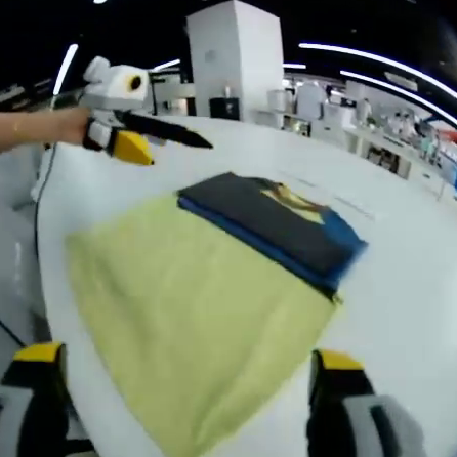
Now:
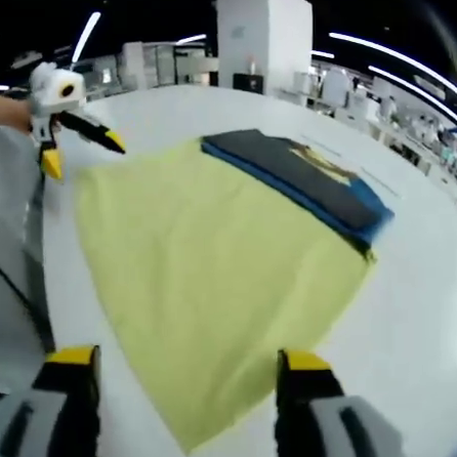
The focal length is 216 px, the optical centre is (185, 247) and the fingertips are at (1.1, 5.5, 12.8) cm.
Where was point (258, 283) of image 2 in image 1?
[230, 339]
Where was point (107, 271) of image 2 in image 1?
[103, 335]
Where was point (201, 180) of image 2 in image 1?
[178, 238]
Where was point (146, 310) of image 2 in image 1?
[138, 367]
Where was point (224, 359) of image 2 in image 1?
[205, 398]
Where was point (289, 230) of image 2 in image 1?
[256, 288]
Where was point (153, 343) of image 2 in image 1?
[146, 392]
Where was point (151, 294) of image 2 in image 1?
[141, 354]
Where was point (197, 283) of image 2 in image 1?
[179, 342]
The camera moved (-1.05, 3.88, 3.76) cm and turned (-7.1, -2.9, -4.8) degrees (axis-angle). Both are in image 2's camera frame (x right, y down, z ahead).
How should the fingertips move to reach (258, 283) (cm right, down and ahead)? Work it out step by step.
Same point in image 1: (230, 339)
Lens distortion: too large to triangulate
Depth by eye ≈ 15.4 cm
Right of the camera ≈ 5.5 cm
Down from the camera ≈ 2.7 cm
Offset = (right, down, depth) - fingertips = (5.5, 2.7, 15.4) - (1.1, 5.5, 12.8) = (4.4, -2.8, 2.6) cm
Would the fingertips close on that exact spot? no
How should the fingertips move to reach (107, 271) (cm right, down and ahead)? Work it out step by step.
Same point in image 1: (103, 335)
Lens distortion: too large to triangulate
Depth by eye ≈ 18.1 cm
Right of the camera ≈ -6.9 cm
Down from the camera ≈ 2.1 cm
Offset = (right, down, depth) - fingertips = (-6.9, 2.1, 18.1) - (1.1, 5.5, 12.8) = (-8.0, -3.4, 5.3) cm
Would the fingertips close on that exact spot? no
